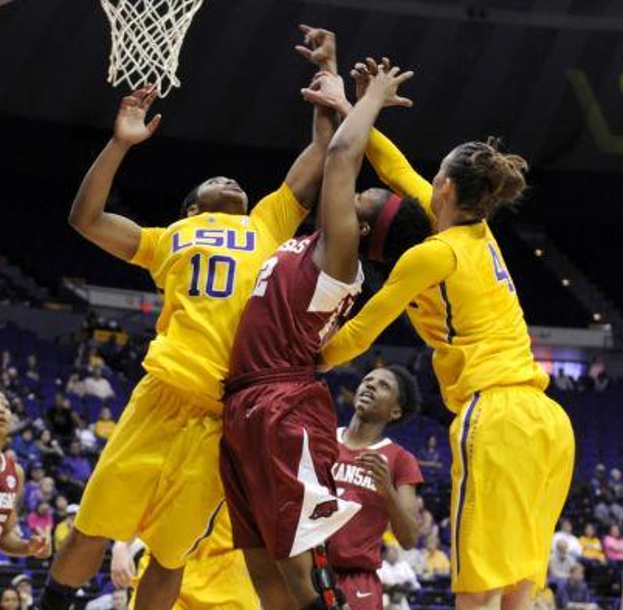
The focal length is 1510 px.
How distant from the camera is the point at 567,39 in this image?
26.1m

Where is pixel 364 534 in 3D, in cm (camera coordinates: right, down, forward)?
(23, 97, 637)

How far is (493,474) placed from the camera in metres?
5.11

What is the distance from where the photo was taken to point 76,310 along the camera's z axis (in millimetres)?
27446

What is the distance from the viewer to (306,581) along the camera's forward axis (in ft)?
16.6

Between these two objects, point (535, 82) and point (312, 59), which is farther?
point (535, 82)

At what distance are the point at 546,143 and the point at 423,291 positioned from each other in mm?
23484

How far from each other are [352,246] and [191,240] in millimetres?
766

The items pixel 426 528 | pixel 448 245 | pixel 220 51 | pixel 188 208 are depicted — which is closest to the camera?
pixel 448 245

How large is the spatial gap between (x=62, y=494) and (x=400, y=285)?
12.5 meters

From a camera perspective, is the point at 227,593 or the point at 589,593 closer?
the point at 227,593

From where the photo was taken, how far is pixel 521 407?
5.21 metres

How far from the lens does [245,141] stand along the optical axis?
2715 centimetres

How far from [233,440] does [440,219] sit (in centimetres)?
112

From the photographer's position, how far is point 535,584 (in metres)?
5.22

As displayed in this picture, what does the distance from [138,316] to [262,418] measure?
2309 cm

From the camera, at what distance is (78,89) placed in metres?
25.5

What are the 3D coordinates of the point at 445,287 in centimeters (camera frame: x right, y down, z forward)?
(47, -6, 530)

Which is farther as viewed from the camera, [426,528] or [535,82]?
[535,82]

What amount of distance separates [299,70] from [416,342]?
719 centimetres

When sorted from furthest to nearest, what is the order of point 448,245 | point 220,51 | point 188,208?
point 220,51 > point 188,208 > point 448,245

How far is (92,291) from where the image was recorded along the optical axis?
2800cm

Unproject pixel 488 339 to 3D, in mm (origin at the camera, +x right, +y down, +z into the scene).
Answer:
(630, 124, 5362)
